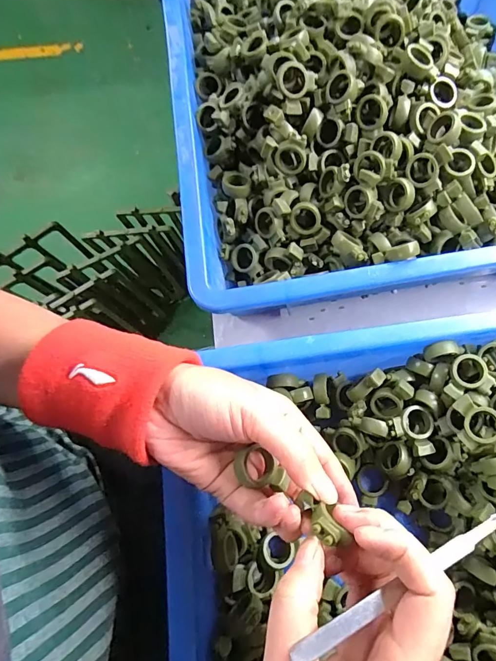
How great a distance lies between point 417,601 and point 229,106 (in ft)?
1.276

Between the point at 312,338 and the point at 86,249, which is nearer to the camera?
the point at 312,338

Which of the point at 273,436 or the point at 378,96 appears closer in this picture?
the point at 273,436

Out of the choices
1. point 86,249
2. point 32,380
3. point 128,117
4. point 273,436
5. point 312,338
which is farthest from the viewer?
point 128,117

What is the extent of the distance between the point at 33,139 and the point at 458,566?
179.8 cm

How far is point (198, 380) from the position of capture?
233mm

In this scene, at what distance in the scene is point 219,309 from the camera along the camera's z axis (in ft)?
1.037

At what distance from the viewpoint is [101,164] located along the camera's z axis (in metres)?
1.490

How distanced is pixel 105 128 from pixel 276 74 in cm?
138.1

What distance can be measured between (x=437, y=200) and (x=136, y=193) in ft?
4.271

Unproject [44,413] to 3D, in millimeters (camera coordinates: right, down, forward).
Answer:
(-118, 52, 267)

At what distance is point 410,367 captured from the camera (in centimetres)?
30.0

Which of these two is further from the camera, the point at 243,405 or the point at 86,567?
the point at 86,567

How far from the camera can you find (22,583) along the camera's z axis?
9.76 inches

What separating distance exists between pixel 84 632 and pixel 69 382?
0.497ft

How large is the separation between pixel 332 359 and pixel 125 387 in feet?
0.496

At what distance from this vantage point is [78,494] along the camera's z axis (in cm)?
32.6

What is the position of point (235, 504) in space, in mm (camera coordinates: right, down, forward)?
(-3, 104, 233)

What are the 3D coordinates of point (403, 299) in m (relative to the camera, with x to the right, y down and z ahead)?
(0.163, -0.030, 0.370)

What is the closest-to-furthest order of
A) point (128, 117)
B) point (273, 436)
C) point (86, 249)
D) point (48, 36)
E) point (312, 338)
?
point (273, 436) → point (312, 338) → point (86, 249) → point (128, 117) → point (48, 36)

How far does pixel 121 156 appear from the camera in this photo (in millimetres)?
1482

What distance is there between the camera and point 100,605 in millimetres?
270

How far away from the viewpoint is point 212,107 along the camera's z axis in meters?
0.379
